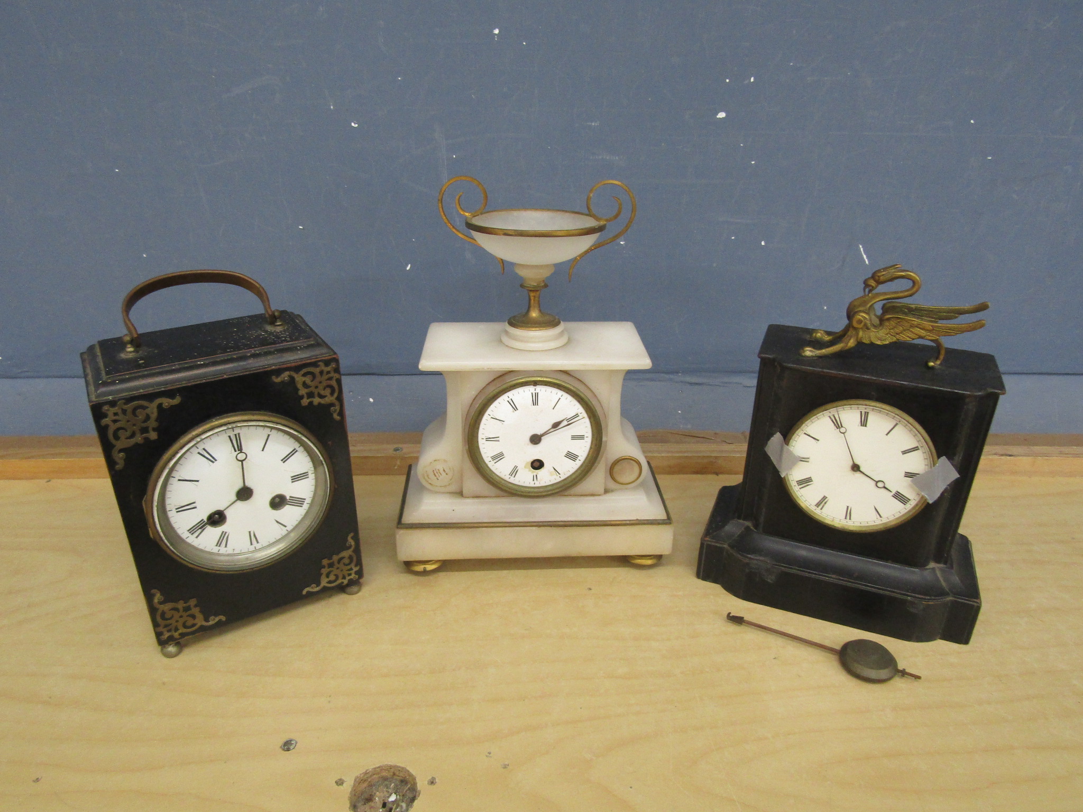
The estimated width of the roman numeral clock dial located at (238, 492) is 11.9 centimeters.
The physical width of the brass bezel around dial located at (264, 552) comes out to 12.1 centimeters.
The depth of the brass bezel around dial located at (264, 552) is 60.9 centimeters.
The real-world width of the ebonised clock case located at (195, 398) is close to 15.0 centimeters.
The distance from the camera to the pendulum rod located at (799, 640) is 61.4 centimeters.
